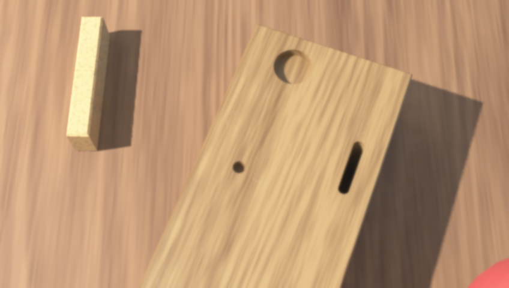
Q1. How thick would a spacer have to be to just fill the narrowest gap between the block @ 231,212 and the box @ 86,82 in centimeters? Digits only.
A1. 5

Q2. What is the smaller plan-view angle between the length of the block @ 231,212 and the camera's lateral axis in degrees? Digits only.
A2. 69

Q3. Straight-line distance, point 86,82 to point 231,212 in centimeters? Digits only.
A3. 9

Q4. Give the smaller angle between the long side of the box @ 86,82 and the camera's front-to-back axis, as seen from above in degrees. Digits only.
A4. 2

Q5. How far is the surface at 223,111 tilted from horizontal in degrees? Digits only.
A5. 0

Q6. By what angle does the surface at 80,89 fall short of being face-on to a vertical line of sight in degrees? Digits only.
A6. 0

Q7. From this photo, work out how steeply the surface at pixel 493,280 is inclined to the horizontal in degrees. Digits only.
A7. 63

